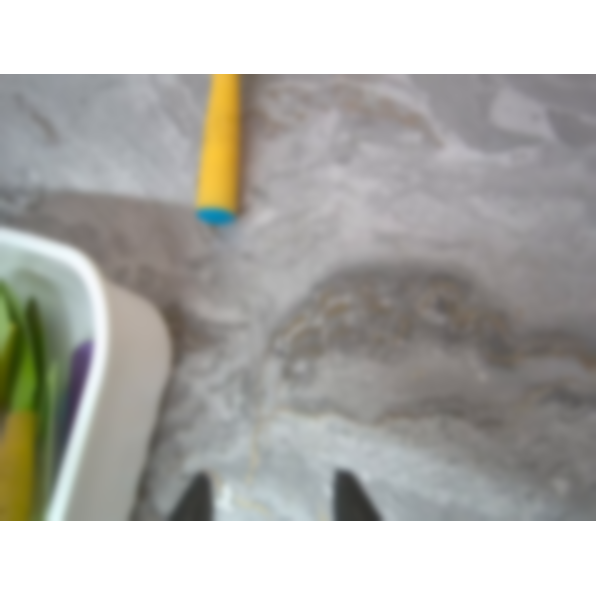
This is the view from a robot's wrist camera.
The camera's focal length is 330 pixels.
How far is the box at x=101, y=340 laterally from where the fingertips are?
Left by 3.0 in.
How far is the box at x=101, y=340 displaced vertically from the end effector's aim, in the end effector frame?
Up by 0.5 in.
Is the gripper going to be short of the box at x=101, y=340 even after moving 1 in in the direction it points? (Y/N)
Y.
